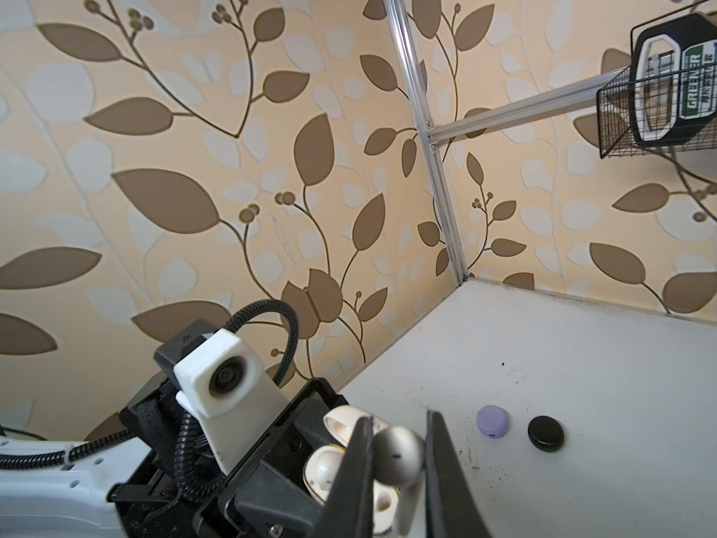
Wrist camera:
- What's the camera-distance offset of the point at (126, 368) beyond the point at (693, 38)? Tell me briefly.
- Something like 29.8 cm.
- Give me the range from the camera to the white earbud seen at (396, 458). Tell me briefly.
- About 8.5 cm.
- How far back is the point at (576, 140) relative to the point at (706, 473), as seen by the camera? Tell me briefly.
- Close to 22.3 cm.
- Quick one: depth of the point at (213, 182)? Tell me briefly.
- Depth: 59.7 cm.
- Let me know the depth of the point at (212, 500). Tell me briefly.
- About 19.0 cm.
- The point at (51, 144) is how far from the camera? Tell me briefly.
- Maybe 49.4 cm.
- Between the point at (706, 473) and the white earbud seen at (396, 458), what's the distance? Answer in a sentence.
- It's about 49.6 cm.
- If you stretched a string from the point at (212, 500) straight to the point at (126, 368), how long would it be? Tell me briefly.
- Estimated: 48.6 cm.
